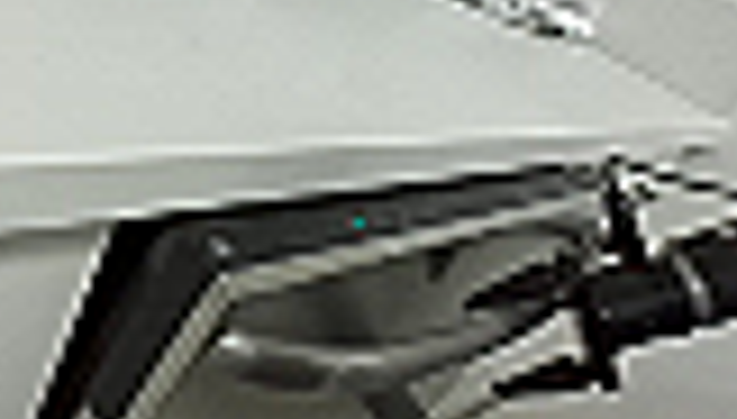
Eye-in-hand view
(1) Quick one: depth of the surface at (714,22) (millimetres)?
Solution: Maybe 1332 millimetres.
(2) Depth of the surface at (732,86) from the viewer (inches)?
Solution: Estimated at 52.3 inches.
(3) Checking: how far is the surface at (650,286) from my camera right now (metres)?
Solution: It's about 0.700 metres away.
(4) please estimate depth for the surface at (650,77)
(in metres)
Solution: It's roughly 1.382 metres from the lens.
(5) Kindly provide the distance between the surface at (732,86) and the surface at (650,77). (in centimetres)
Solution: Somewhere around 11.4 centimetres.
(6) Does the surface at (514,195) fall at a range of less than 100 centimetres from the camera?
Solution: Yep
